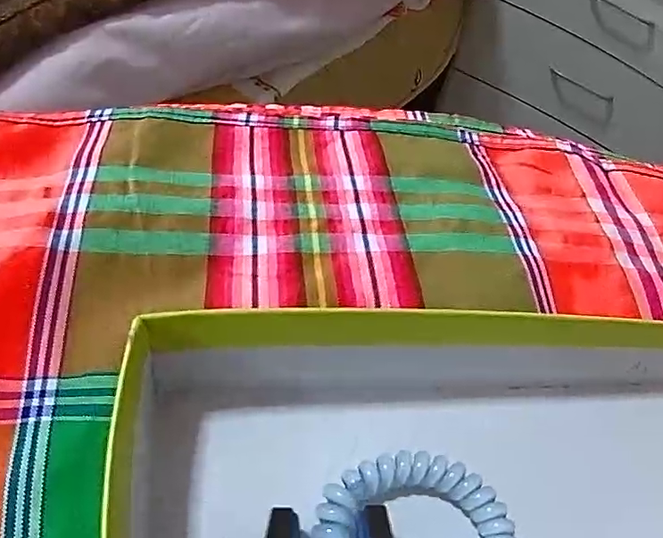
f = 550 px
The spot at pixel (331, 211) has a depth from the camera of 191mm.
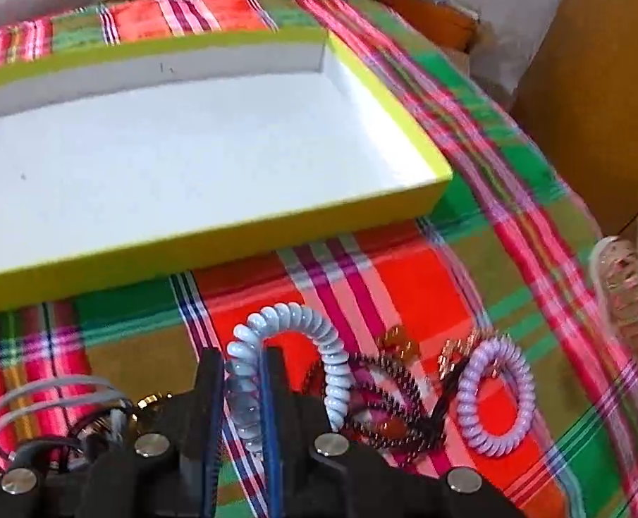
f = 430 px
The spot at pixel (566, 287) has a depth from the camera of 249mm.
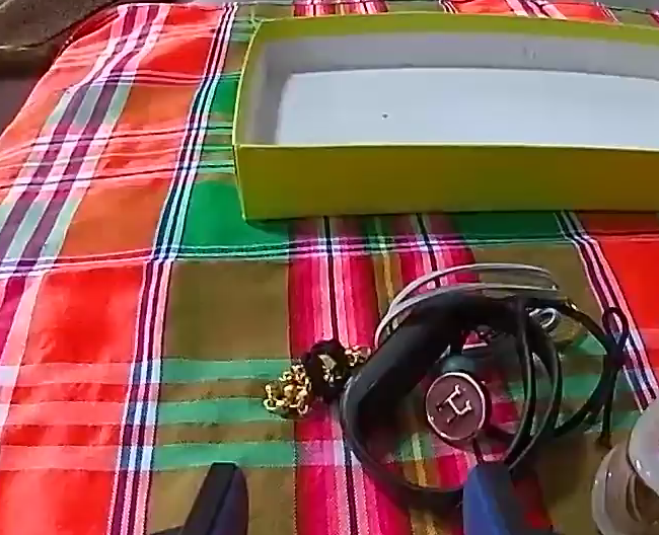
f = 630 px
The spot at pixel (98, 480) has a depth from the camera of 162mm.
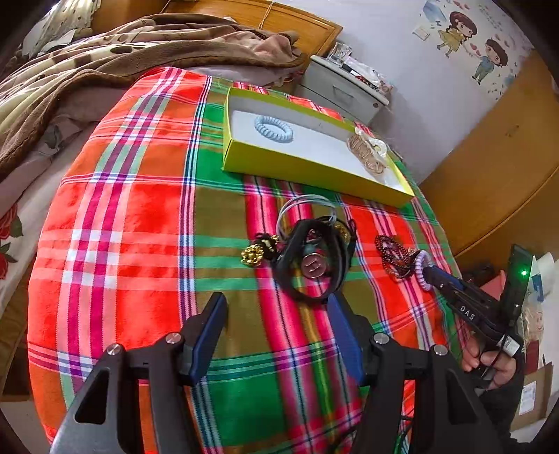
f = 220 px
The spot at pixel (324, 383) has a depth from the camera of 121mm.
